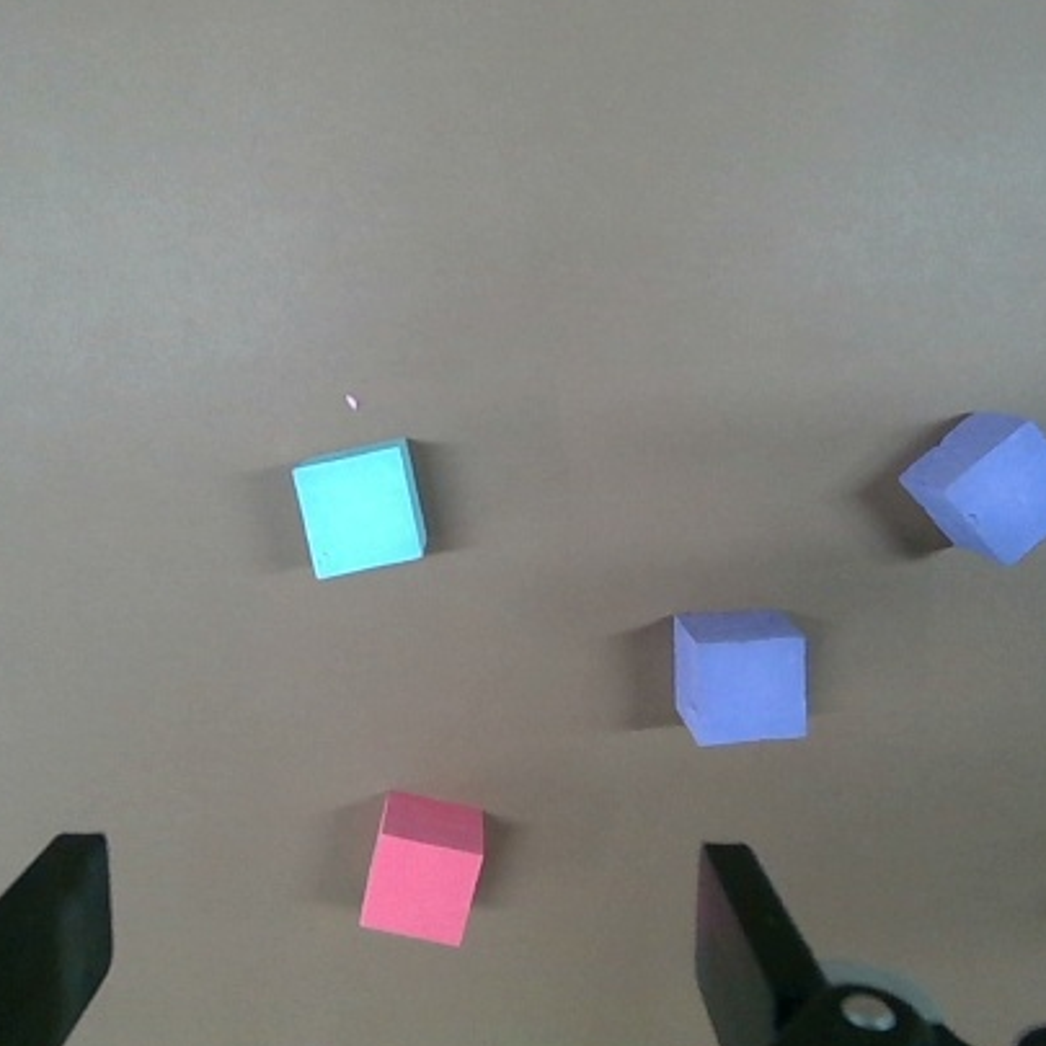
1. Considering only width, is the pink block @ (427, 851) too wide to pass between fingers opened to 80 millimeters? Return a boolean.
False
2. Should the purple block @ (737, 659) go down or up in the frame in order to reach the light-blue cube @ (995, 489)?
Up.
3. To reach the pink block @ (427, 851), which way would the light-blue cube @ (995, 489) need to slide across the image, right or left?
Left.
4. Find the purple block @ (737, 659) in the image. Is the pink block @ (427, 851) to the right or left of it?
Left.
